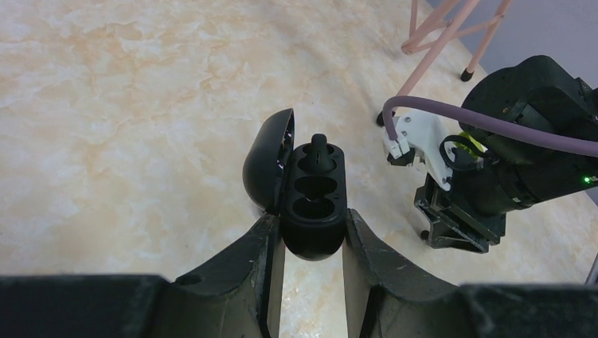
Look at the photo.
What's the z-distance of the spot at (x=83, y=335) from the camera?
3.2 cm
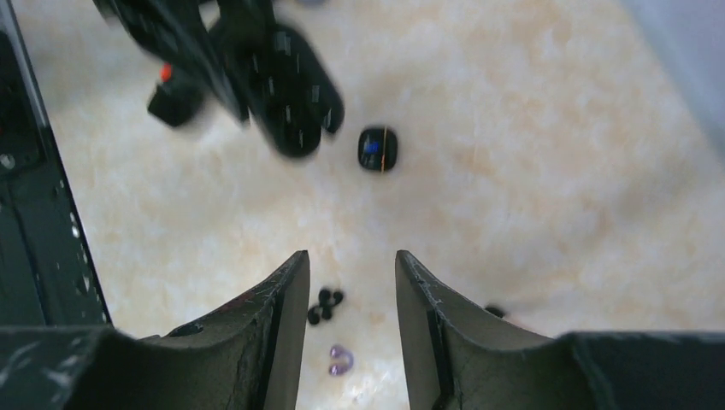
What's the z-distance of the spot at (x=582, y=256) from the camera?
40.2 cm
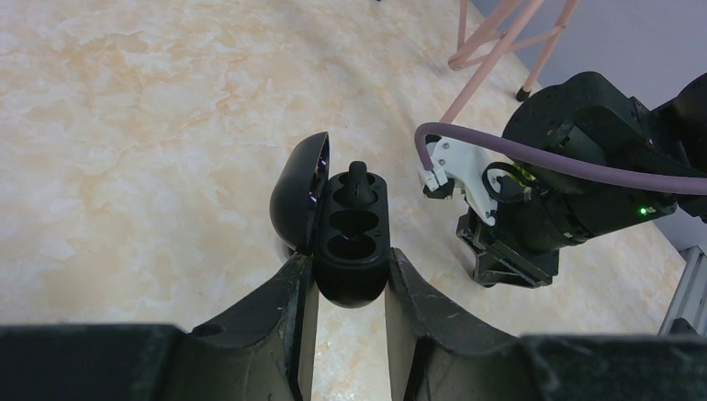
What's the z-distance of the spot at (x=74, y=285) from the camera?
27.7 cm
